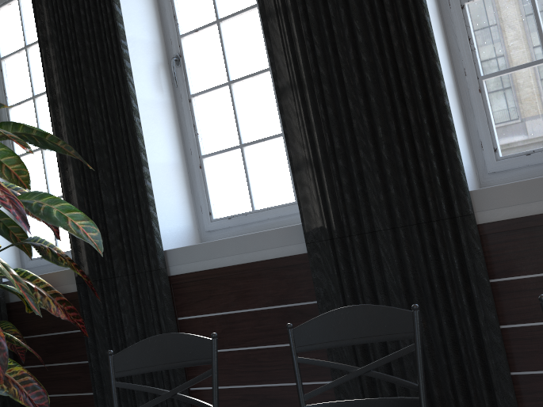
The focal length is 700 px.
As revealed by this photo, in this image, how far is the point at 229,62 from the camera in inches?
146

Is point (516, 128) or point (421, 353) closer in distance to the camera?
point (421, 353)

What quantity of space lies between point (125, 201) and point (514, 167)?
6.11 ft

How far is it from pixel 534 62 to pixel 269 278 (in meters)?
1.46

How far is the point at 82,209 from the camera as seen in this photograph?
3.75 meters

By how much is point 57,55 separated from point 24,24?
981 mm

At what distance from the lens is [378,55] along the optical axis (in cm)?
282

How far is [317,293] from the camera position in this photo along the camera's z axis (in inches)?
119

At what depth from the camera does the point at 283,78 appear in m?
3.07

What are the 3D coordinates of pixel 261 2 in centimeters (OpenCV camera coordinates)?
(-4, -89, 308)

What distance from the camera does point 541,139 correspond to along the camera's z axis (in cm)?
293

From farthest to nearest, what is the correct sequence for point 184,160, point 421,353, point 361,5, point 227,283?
point 184,160, point 227,283, point 361,5, point 421,353

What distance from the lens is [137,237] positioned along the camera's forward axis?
11.7ft

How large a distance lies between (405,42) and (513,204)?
0.74 meters

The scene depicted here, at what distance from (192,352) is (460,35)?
6.08 feet

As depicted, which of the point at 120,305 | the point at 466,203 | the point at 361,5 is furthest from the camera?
the point at 120,305

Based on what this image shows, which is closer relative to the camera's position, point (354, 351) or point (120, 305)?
point (354, 351)

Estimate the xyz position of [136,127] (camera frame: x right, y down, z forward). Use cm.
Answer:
(-68, -39, 351)

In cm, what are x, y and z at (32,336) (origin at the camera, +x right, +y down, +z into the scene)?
(-141, 79, 414)

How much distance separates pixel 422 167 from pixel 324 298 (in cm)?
71

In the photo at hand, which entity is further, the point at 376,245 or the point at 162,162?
the point at 162,162

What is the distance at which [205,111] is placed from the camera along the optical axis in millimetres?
3819

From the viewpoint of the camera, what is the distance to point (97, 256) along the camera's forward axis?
3.71m
